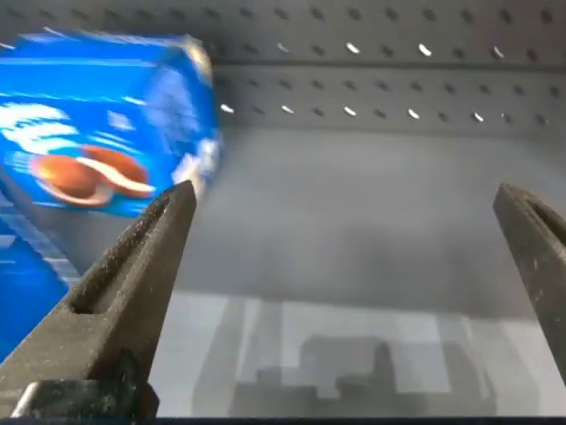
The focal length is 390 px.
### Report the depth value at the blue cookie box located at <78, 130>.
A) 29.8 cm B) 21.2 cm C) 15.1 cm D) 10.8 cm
B) 21.2 cm

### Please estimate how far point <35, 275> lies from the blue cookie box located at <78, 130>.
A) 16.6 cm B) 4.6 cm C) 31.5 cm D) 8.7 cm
D) 8.7 cm

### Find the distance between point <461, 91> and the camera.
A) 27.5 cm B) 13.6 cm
A) 27.5 cm

